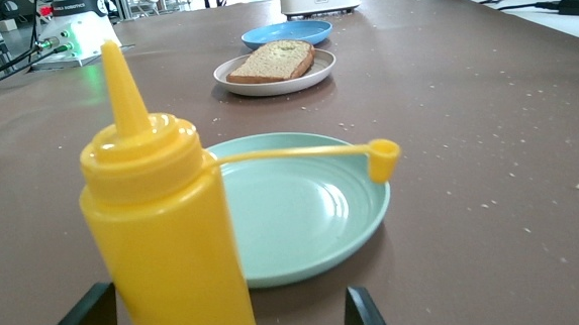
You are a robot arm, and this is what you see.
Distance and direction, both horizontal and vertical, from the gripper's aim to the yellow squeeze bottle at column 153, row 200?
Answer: Left by 2.0 centimeters, up by 5.2 centimeters.
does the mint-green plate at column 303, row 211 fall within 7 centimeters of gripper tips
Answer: Nope.
